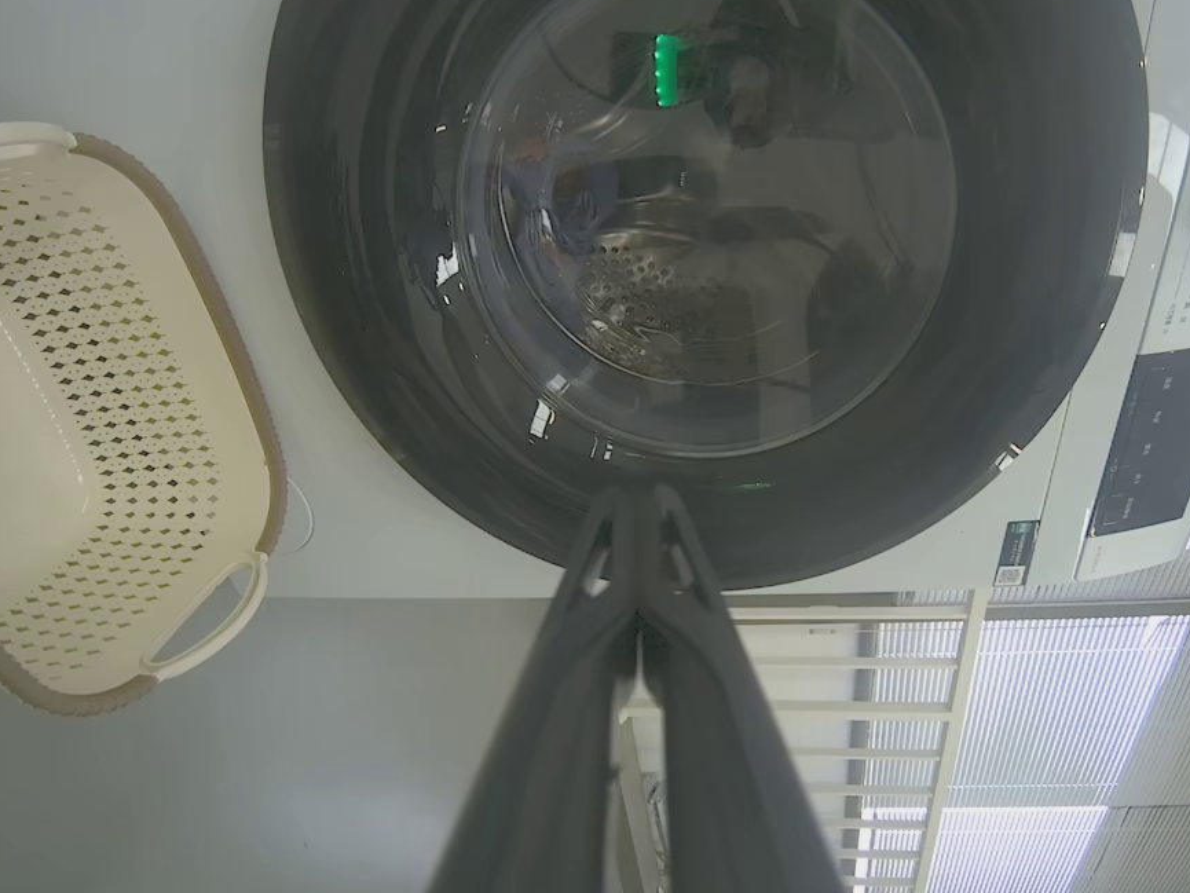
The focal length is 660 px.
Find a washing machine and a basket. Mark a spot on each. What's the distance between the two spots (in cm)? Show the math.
Washing machine: at (744, 202), depth ≈ 40.6 cm
Basket: at (29, 461), depth ≈ 42.4 cm
Difference in the image plane ≈ 50.0 cm
Depth difference = 42.4 - 40.6 = 1.8 cm
Total distance = sqrt(difference in the image plane^2 + depth difference^2) = sqrt(50.0^2 + 1.8^2) = 50.0 cm
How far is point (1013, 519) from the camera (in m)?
0.47
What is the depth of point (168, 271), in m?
0.42
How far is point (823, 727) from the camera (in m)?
1.75
